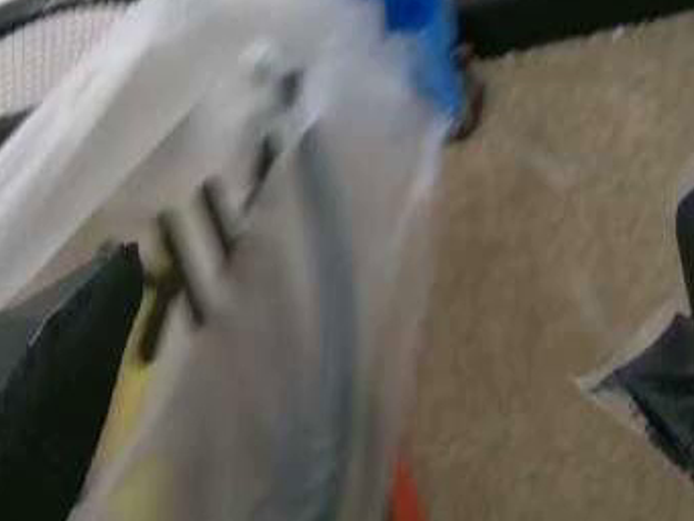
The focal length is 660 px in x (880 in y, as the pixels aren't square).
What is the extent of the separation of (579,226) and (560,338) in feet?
0.201

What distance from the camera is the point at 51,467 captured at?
90 mm

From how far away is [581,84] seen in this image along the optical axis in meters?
0.470

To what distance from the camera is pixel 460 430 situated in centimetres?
40.5

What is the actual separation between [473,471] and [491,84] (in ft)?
0.716

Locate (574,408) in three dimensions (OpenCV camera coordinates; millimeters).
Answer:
(133, 65, 390)

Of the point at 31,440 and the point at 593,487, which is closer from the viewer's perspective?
the point at 31,440

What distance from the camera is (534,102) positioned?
1.565 feet

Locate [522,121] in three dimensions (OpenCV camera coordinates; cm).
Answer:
(12.5, -7.5, 47.5)

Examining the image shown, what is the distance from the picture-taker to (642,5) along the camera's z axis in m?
0.460

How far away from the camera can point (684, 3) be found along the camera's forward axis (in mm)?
457

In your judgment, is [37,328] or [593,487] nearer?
[37,328]

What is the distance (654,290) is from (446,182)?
0.484 ft

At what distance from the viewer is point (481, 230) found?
1.487 ft

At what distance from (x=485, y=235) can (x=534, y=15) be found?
0.126m

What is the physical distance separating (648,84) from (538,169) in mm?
88

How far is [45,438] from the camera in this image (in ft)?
0.291

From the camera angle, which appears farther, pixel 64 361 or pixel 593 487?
pixel 593 487

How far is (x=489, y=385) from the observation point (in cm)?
41.0

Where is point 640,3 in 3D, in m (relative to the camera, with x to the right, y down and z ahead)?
(0.203, -0.134, 0.459)

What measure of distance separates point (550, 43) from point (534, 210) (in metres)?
0.106
